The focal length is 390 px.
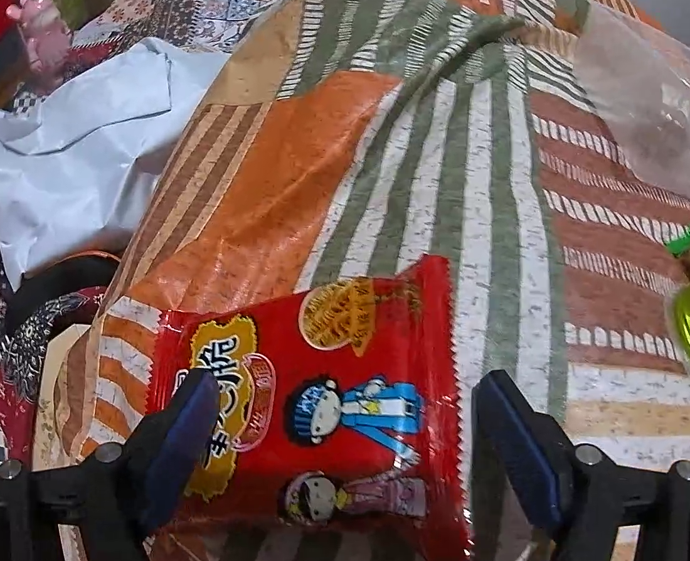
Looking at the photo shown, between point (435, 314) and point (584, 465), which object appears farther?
point (435, 314)

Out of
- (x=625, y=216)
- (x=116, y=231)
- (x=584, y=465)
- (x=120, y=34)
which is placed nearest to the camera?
(x=584, y=465)

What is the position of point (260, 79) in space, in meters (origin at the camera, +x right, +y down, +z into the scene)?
(-0.068, -0.161, 0.274)

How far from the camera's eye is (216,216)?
0.22 metres

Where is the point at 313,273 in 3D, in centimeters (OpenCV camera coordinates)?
(-1.3, -0.3, 16.1)

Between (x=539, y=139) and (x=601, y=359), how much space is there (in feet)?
0.44

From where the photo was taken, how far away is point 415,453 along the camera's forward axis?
0.283ft

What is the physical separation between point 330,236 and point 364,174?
4.2cm

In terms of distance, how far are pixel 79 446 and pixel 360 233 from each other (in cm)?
19.0

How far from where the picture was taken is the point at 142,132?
38.0cm

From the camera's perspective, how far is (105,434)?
0.527 feet

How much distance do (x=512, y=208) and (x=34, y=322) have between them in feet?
1.10

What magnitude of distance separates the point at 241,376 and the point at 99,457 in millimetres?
53

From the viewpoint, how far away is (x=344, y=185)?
186 mm

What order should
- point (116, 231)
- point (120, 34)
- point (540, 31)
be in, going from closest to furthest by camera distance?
1. point (540, 31)
2. point (116, 231)
3. point (120, 34)

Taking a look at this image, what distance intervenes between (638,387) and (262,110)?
27.8 centimetres

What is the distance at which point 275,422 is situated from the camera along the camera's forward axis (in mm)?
101

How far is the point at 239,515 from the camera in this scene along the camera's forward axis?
0.09 meters

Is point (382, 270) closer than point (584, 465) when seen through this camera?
No

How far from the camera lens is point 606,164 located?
0.611ft

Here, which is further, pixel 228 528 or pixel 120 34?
pixel 120 34

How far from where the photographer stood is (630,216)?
0.519 feet

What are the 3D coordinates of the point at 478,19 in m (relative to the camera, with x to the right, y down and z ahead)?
(0.099, -0.193, 0.225)
